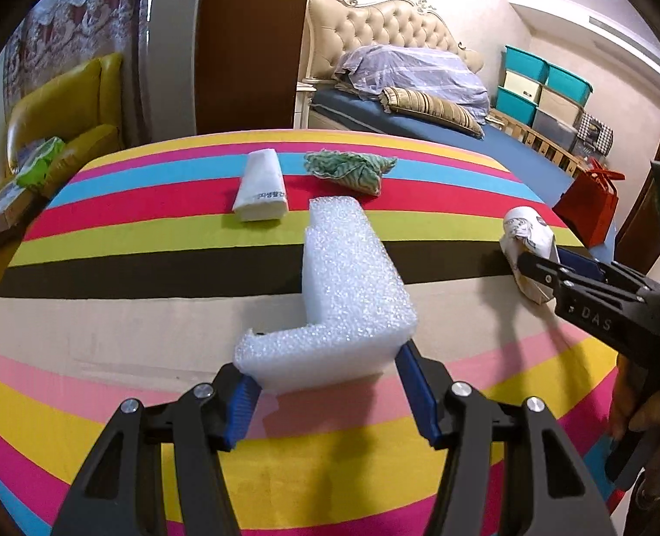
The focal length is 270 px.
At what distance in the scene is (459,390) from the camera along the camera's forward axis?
69 mm

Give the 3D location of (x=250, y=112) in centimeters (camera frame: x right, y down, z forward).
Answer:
(-21.0, -40.8, 59.0)

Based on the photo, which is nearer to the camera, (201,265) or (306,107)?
(201,265)

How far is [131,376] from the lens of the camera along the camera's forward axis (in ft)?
0.35

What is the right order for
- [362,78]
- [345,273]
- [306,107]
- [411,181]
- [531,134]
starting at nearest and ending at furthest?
[345,273]
[411,181]
[362,78]
[306,107]
[531,134]

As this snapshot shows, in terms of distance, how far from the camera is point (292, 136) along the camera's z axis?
0.35 m

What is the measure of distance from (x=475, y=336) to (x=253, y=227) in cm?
17.9

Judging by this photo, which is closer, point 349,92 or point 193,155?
point 193,155

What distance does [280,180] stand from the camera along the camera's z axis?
0.20 metres

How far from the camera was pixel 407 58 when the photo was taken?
1.24 m

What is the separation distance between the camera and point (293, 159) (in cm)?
29.4

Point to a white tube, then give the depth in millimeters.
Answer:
(261,187), 196 millimeters

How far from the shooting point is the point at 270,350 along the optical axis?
8.3 centimetres

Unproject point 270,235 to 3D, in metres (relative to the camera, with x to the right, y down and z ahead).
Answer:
(-0.044, -0.024, 0.194)

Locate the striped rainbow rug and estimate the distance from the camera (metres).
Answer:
[118,317], 0.128 metres

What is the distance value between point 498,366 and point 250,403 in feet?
0.48

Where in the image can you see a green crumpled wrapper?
[351, 170]

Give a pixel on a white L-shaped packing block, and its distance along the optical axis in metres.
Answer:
(351, 291), 0.098 metres

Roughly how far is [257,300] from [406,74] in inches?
68.29

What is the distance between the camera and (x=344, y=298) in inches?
3.76

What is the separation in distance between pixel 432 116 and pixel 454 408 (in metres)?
1.38
